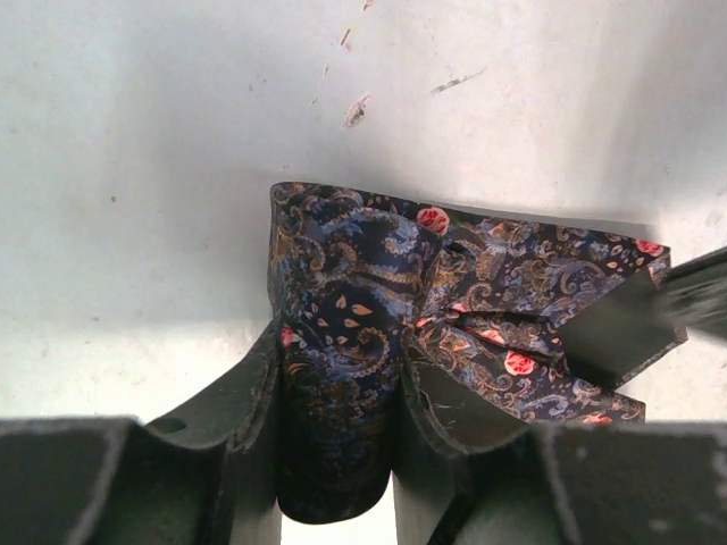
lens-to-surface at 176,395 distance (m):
0.160
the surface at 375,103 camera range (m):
0.147
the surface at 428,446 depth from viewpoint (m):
0.062
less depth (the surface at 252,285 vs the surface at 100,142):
surface at 100,142
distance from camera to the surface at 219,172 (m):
0.141
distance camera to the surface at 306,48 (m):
0.137
